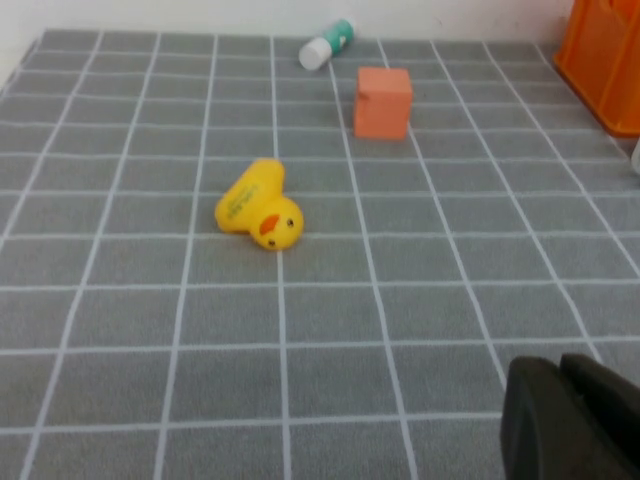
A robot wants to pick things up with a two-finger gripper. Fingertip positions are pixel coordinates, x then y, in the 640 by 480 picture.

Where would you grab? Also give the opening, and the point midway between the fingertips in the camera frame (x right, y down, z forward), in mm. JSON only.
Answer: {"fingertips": [[339, 112], [419, 117]], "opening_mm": 59, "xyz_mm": [45, -97, 440]}

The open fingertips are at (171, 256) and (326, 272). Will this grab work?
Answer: No

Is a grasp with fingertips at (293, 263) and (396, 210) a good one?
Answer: No

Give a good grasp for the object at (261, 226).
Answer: [[197, 226], [321, 225]]

